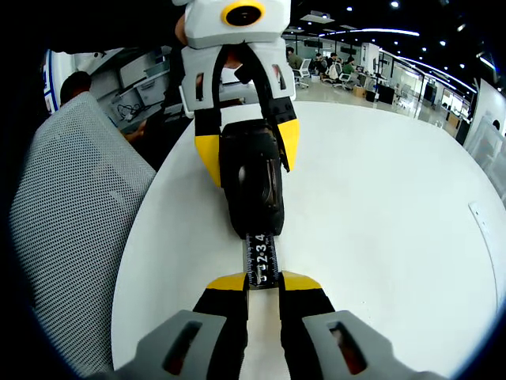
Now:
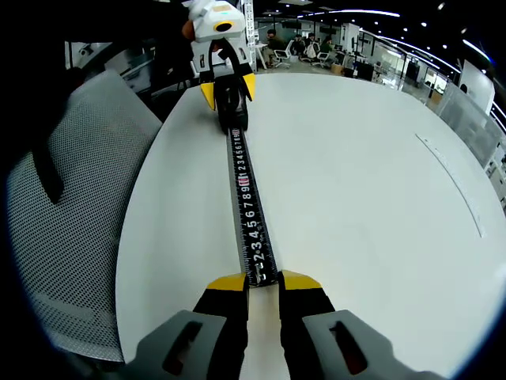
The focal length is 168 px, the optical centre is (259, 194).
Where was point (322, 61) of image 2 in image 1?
[344, 82]
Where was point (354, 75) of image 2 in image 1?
[375, 98]
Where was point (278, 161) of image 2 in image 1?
hidden
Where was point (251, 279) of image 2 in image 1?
on the gripper
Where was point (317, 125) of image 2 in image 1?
[382, 219]
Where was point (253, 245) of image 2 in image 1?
moved
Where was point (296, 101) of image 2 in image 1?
[347, 160]
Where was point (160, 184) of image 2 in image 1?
[143, 309]
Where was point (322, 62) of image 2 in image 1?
[344, 84]
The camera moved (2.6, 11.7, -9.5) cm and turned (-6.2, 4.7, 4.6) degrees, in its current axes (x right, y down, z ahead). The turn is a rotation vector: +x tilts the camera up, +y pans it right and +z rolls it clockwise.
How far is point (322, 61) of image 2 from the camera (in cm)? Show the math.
In image 1: (344, 82)
Lens distortion: too large to triangulate
Estimated depth ≈ 329.5 cm
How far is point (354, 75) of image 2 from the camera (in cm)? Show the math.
In image 1: (375, 98)
Lens distortion: too large to triangulate
Estimated depth ≈ 294.0 cm
